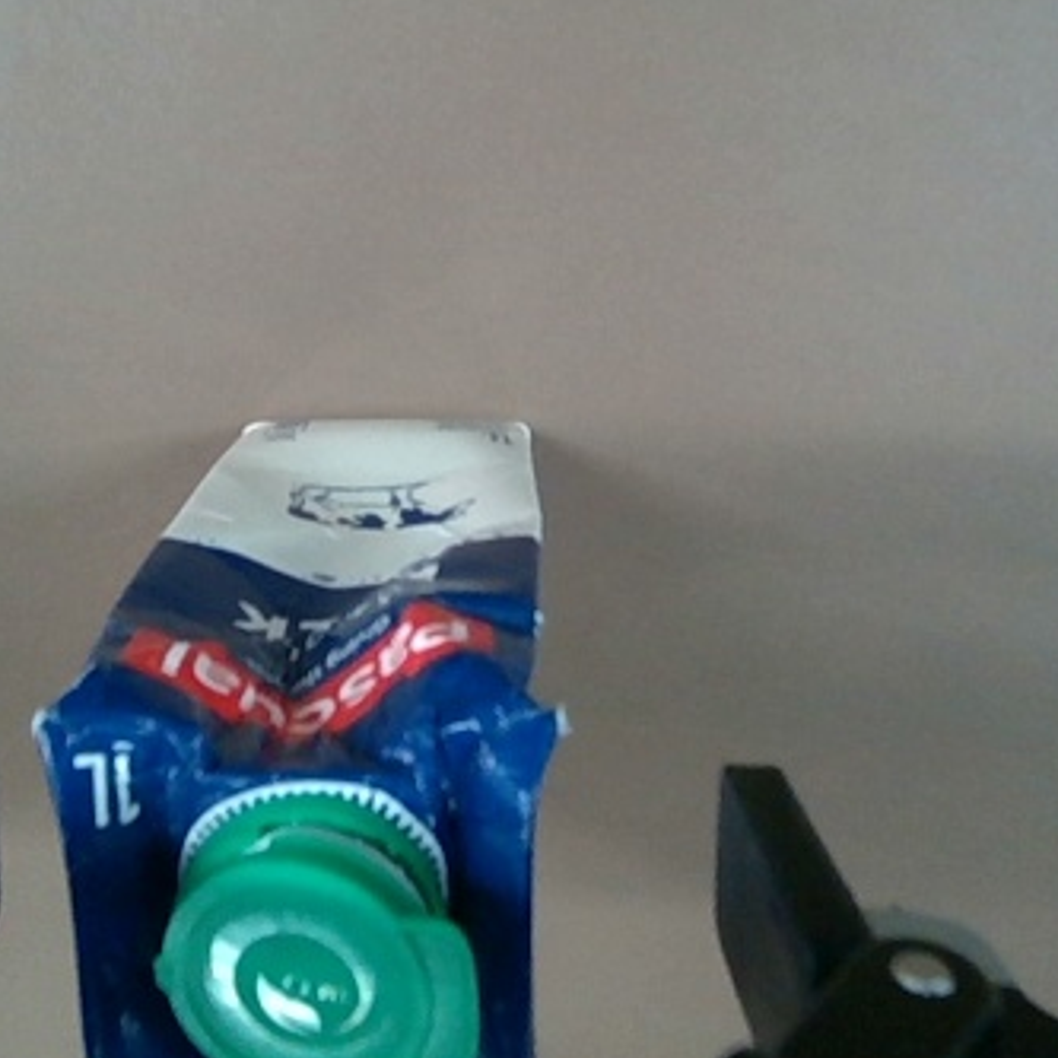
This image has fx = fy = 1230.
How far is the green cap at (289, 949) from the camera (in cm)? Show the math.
Physical size ≈ 3.1 cm
Edge pixels: (159, 981), (440, 913)
Size in pixels = √((440 − 159)² + (981 − 913)²) = 289 px
Depth = focal length × physical size / size in pixels = 1230 × 3.1 / 289 = 13.2 cm
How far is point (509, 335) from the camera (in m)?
0.315
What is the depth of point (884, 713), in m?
0.323
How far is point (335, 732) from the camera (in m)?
0.148
